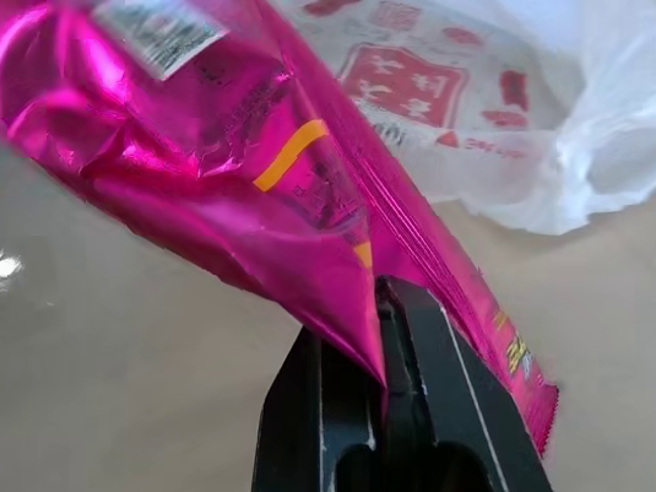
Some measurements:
| the magenta packet at 175,158 camera distance | 3.2 inches. |
| range the magenta packet at 175,158 to pixel 406,307 | 1.8 inches. |
| camera-to-pixel 406,307 distance | 2.9 inches. |
| d(pixel 234,68, pixel 330,280) | 2.1 inches. |
| pixel 330,280 z-depth | 2.6 inches. |
| viewer distance to pixel 218,196 | 3.1 inches. |
| pixel 234,68 depth from viewpoint | 3.7 inches. |
| pixel 207,138 camera depth | 3.3 inches. |
